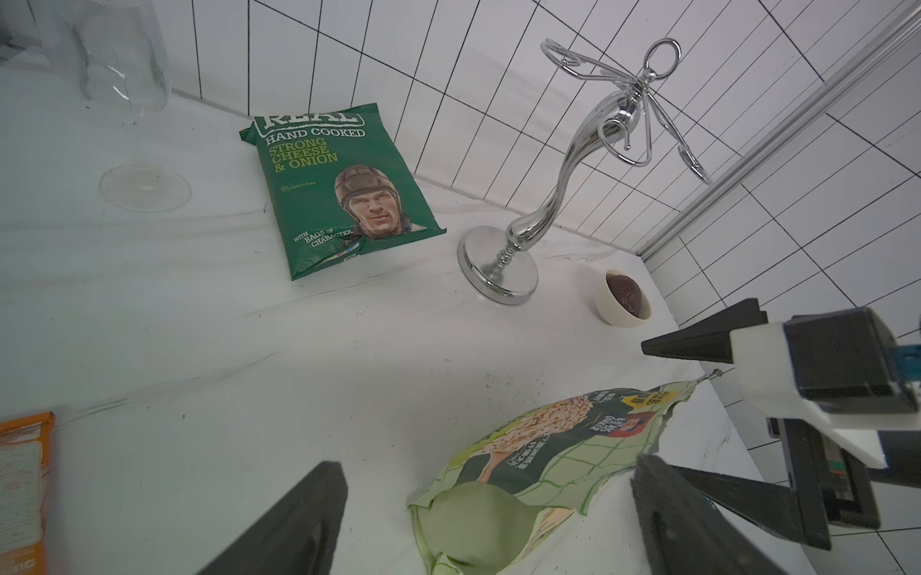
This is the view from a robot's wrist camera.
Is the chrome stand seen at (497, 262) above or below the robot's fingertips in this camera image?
above
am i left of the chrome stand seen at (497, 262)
yes
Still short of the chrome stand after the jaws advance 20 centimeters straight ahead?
yes
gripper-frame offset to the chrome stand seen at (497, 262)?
4.1 centimeters to the right / 11.3 centimeters down / 42.0 centimeters forward
